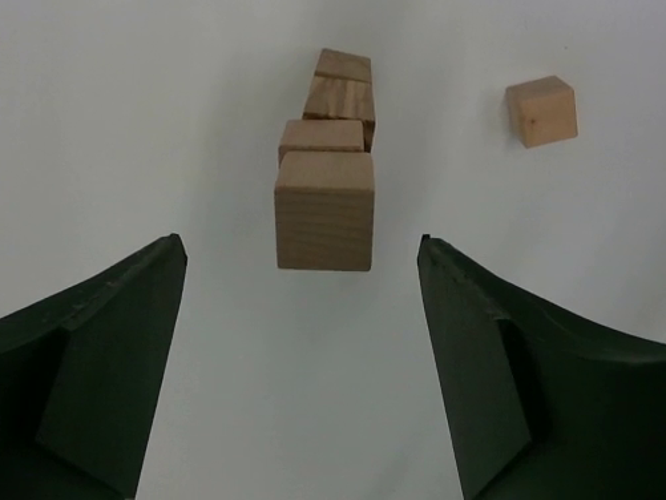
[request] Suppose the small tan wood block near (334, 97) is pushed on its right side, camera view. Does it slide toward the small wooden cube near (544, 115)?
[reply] No.
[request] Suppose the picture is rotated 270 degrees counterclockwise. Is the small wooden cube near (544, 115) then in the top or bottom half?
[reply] Bottom.
